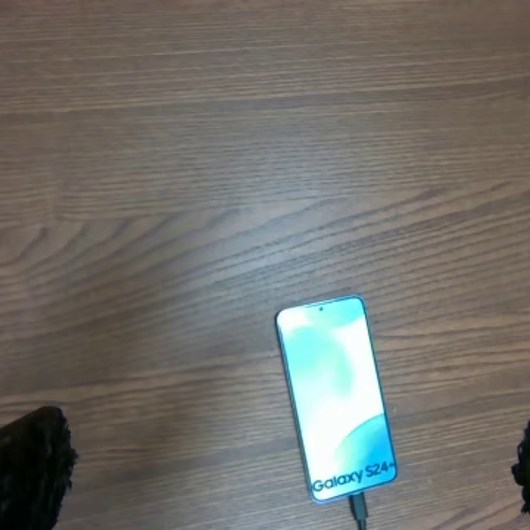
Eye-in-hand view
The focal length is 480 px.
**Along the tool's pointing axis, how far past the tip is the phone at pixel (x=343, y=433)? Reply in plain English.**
The phone at pixel (x=343, y=433): 22.0 cm.

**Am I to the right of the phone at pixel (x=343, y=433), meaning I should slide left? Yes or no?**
No.

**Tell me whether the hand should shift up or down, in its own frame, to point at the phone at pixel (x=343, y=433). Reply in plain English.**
The gripper should go down.

